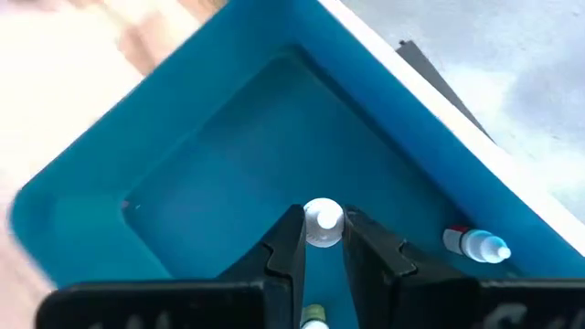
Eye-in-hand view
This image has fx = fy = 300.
1. What gripper opening do I need for the white-capped bottle at pixel <476, 243>? Tell me briefly.
About 1.7 centimetres, judging by the image.
2. What distance is the white-capped bottle at pixel <476, 243> from the camera at? Tell me briefly.
It's about 16.1 centimetres away.
